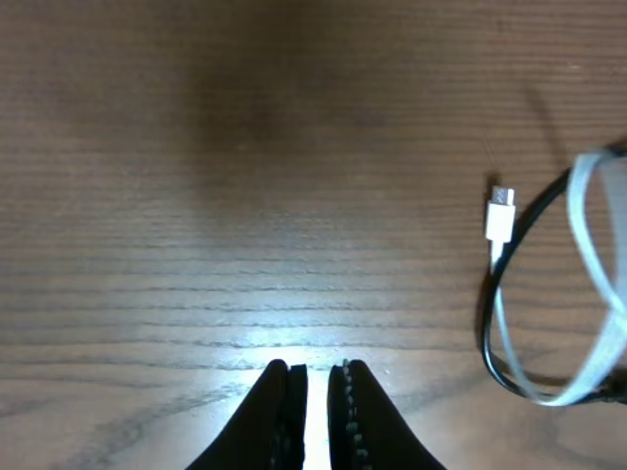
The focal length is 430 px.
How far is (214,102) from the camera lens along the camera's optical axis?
0.164 meters

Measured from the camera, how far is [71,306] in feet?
0.553

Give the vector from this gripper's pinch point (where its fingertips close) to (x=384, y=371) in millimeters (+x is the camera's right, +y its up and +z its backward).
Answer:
(32, -27, -94)

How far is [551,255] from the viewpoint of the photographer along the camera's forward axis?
0.192 metres

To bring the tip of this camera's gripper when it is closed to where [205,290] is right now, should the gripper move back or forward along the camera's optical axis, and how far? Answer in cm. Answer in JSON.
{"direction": "forward", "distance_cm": 7.9}

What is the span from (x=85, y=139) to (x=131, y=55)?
0.036 metres

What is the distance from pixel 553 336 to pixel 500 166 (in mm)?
85

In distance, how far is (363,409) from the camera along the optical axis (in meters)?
0.071

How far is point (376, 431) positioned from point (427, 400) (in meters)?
0.145

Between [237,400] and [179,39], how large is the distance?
0.484ft

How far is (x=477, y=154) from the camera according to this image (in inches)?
7.09

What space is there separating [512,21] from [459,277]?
0.110m

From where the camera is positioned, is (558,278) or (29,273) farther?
(558,278)

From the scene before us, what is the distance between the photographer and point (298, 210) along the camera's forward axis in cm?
17.4

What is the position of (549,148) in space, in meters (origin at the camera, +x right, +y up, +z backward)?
(0.103, 0.038, -0.184)

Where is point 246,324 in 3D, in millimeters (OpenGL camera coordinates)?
(-28, -38, -178)

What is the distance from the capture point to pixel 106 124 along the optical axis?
160 millimetres

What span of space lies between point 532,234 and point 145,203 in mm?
166

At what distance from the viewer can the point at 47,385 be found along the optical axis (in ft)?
0.565

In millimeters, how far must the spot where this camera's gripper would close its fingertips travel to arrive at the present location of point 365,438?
32

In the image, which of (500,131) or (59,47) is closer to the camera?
(59,47)

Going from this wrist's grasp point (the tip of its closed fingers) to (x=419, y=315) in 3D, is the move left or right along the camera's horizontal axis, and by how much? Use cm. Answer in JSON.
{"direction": "right", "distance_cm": 4.7}

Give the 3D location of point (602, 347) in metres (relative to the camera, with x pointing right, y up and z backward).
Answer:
(0.140, -0.055, -0.202)

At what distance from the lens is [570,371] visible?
202 mm
